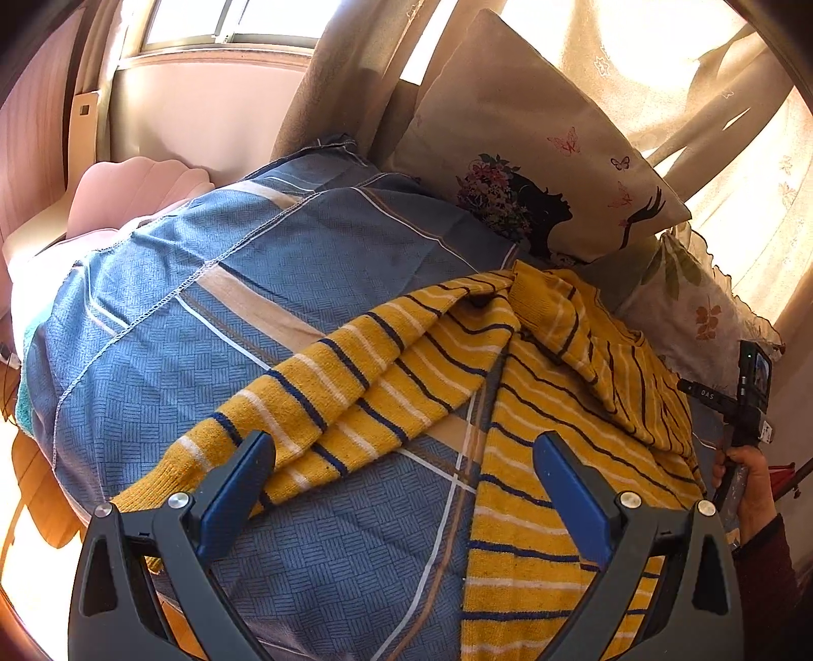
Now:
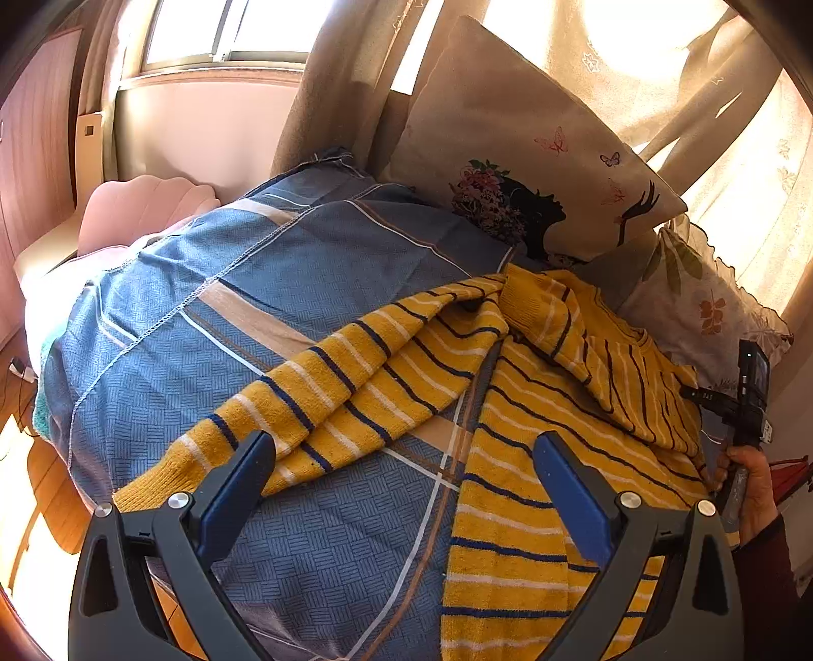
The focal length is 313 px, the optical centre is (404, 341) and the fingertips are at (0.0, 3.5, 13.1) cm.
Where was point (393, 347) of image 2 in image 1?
[407, 341]
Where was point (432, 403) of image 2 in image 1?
[447, 402]
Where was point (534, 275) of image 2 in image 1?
[541, 273]
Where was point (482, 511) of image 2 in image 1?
[500, 513]
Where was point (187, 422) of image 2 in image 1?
[185, 420]
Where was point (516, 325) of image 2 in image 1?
[524, 323]
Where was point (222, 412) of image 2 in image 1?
[228, 411]
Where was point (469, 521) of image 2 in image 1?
[488, 523]
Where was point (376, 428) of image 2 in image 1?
[392, 427]
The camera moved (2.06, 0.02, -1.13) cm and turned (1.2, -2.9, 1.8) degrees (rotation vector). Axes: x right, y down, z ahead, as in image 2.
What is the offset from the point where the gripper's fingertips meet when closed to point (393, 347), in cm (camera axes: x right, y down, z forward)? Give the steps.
In image 1: (407, 341)
Lens distortion: small
Corrected for the turn = (407, 341) rotated by (-1.2, 2.9, -1.8) degrees = (423, 347)
Shift in x = 423 - 393 = 30 px
Pixels from centre = 423 - 404 = 19 px
Depth = (focal length × move right - pixels from centre × move ahead) / shift = (313 × 2.06 - 19 × (-1.13)) / 30 = (644.78 - (-21.47)) / 30 = 666.25 / 30 = 22.2 cm
Right of the camera = (x - centre x) × depth / focal length = (393 - 404) × 22.2 / 313 = -0.8 cm
Down from the camera = (y - centre y) × depth / focal length = (347 - 341) × 22.2 / 313 = 0.4 cm
Offset = (right, down, depth) - fingertips = (-0.8, 0.4, 22.2) - (0.0, 3.5, 13.1) = (-0.8, -3.1, 9.1) cm
Between the fingers? no
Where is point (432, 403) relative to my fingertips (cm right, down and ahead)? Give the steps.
In image 1: (447, 402)
Lens distortion: small
Corrected for the turn = (447, 402) rotated by (-1.2, 2.9, -1.8) degrees = (466, 408)
Shift in x = 466 - 432 = 34 px
Pixels from centre = 466 - 404 = 62 px
Depth = (focal length × move right - pixels from centre × move ahead) / shift = (313 × 2.06 - 62 × (-1.13)) / 34 = (644.78 - (-70.06)) / 34 = 714.84 / 34 = 21.0 cm
Right of the camera = (x - centre x) × depth / focal length = (432 - 404) × 21.0 / 313 = 1.9 cm
Down from the camera = (y - centre y) × depth / focal length = (403 - 341) × 21.0 / 313 = 4.2 cm
Offset = (right, down, depth) - fingertips = (1.9, 4.2, 21.0) - (0.0, 3.5, 13.1) = (1.9, 0.7, 7.9) cm
Between the fingers? no
